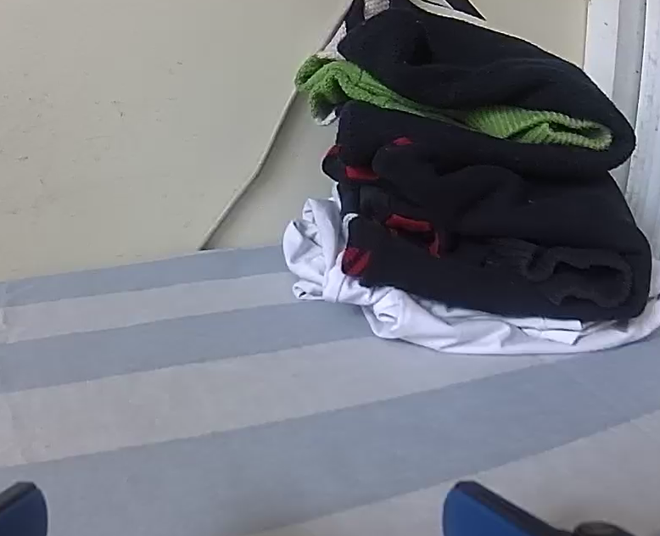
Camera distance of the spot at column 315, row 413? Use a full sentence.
The distance between the lens and the spot at column 315, row 413 is 28.0 centimetres.
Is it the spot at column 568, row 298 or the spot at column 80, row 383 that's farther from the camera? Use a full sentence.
Of the spot at column 568, row 298 and the spot at column 80, row 383, the camera is farther from the spot at column 568, row 298.
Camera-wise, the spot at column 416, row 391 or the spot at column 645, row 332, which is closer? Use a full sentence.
Measured from the camera, the closer of the spot at column 416, row 391 and the spot at column 645, row 332 is the spot at column 416, row 391.
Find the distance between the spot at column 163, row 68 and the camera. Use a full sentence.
Along the camera's viewing axis, the spot at column 163, row 68 is 43.9 centimetres out.
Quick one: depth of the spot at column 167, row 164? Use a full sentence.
The spot at column 167, row 164 sits 46.6 centimetres from the camera.
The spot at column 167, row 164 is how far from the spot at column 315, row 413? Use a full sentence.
A straight line from the spot at column 315, row 413 to the spot at column 167, row 164 would be 26.4 centimetres long.
